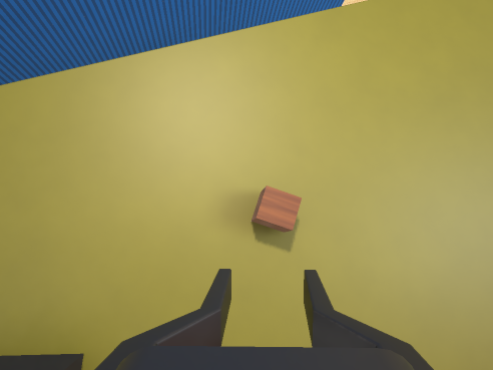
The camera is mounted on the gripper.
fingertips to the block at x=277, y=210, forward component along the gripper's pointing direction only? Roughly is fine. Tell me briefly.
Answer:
Around 16 cm forward.
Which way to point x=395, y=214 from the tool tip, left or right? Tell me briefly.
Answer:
Easy: right.
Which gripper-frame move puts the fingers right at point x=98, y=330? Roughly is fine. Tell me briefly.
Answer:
Travel 14 cm left, 10 cm down and 13 cm forward.
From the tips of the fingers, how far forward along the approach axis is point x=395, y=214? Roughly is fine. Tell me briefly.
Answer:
Approximately 21 cm.
